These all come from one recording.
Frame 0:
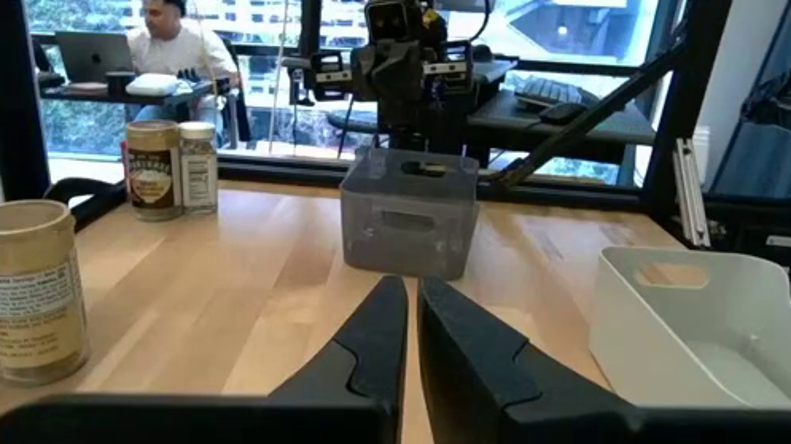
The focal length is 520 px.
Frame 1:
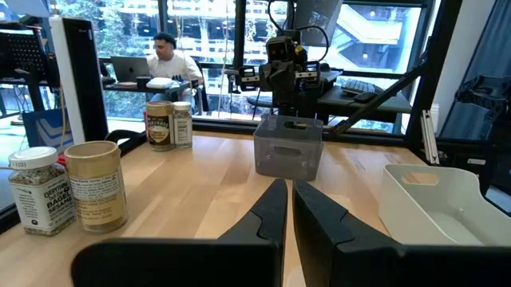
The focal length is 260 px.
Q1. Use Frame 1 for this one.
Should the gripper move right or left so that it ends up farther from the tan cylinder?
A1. right

